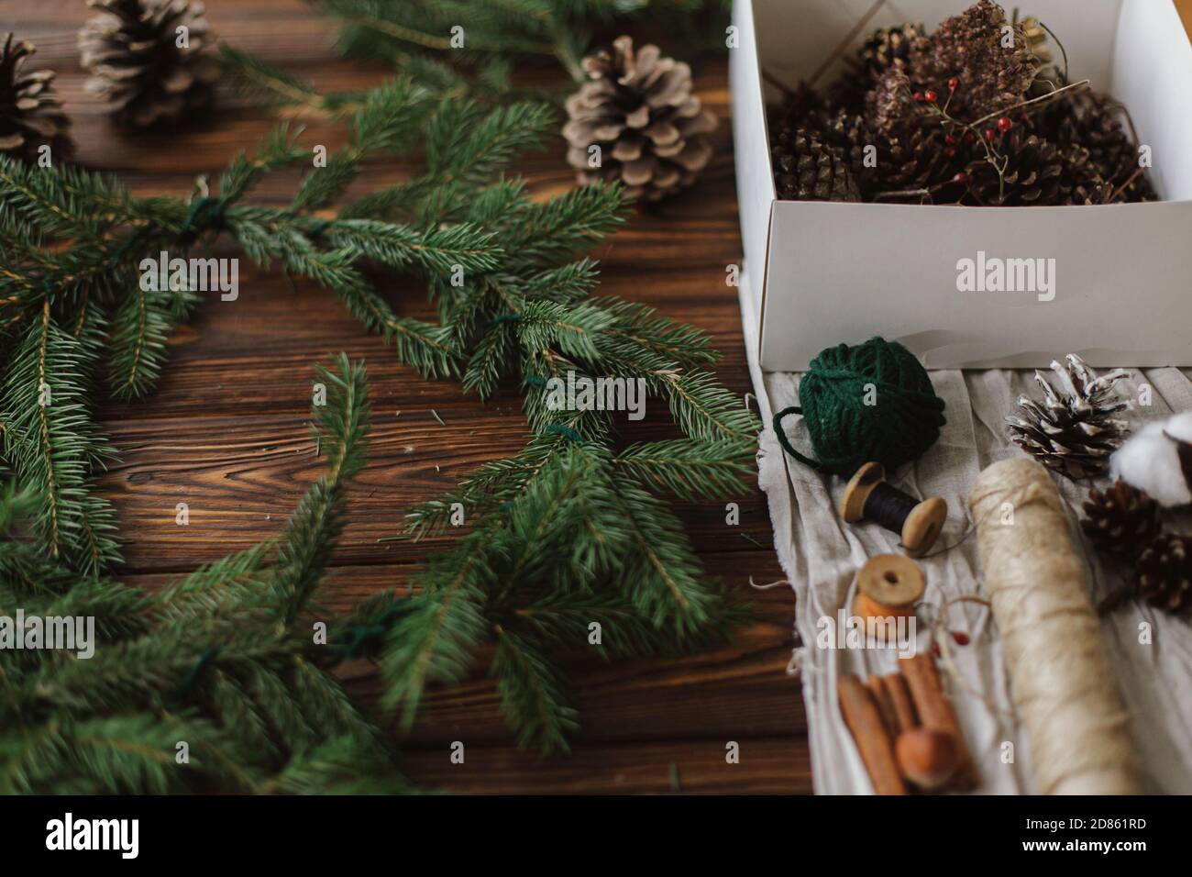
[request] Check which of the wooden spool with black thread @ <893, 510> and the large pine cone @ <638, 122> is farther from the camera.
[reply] The large pine cone sits farther back.
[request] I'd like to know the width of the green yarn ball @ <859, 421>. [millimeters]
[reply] Best guess: 58 mm.
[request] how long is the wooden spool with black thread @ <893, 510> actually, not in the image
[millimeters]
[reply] It comes to about 46 mm.
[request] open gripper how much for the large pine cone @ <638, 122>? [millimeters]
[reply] 79 mm wide.
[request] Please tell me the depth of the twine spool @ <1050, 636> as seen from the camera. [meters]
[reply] Roughly 0.552 m from the viewpoint.
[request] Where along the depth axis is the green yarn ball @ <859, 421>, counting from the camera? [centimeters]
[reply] It's roughly 61.5 cm from the lens.
